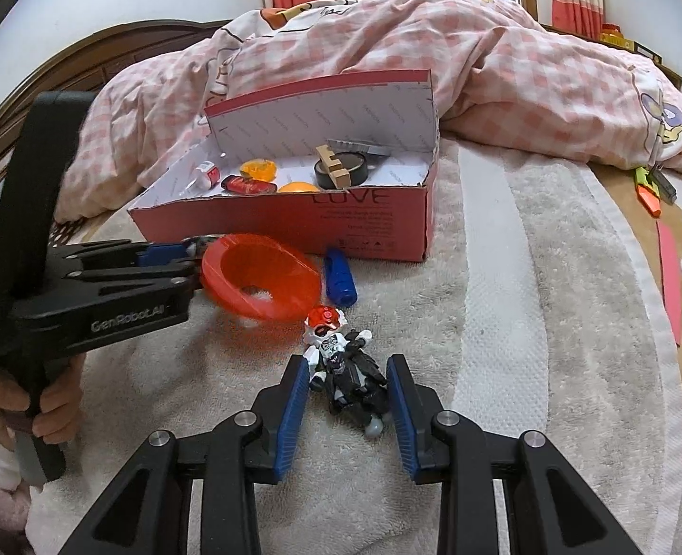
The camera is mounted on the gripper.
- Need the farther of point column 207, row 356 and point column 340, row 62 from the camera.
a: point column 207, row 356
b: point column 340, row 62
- b
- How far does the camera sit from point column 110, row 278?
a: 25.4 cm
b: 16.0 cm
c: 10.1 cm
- c
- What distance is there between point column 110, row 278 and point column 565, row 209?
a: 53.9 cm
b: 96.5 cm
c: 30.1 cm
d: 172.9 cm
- c
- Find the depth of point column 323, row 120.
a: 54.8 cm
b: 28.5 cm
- b
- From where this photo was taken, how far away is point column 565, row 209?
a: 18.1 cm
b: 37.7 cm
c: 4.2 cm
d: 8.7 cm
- a
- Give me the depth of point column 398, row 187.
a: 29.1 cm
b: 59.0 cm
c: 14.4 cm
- c
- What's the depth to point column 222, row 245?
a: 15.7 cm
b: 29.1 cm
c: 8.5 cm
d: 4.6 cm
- a
